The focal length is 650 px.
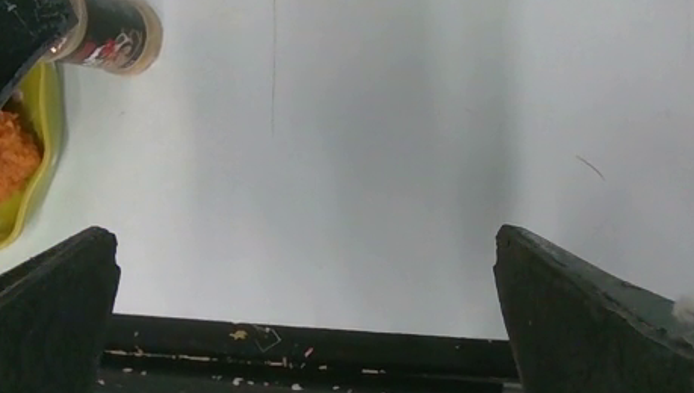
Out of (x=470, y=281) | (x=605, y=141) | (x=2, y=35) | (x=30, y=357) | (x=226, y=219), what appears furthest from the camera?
(x=226, y=219)

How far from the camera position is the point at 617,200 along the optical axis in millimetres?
288

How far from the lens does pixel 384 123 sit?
1.016 ft

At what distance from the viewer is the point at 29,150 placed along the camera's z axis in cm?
33.4

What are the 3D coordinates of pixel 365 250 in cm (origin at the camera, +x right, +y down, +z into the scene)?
(0.8, 2.6, 31.9)

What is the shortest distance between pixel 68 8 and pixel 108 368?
0.687 ft

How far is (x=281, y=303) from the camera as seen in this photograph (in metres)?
0.333

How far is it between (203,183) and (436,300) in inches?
5.18

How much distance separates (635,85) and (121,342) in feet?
0.959

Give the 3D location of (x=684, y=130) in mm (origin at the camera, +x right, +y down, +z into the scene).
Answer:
(141, -28, 279)

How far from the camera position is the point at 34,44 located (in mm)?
222

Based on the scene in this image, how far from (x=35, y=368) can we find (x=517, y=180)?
235mm

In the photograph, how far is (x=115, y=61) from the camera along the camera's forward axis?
0.313 meters

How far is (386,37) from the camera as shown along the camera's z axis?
1.001ft

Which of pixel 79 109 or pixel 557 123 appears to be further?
pixel 79 109

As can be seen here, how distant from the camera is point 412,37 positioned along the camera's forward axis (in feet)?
0.991

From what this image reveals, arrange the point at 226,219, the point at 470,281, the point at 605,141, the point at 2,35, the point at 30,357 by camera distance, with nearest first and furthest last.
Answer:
the point at 30,357, the point at 2,35, the point at 605,141, the point at 470,281, the point at 226,219

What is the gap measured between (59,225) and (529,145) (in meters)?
0.257

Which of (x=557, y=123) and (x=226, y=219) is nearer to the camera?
(x=557, y=123)

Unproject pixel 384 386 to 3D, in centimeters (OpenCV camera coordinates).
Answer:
(1.8, 9.2, 32.2)

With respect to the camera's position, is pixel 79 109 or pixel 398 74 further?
pixel 79 109

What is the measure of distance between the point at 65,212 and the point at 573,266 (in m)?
0.313

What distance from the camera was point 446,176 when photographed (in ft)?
1.001
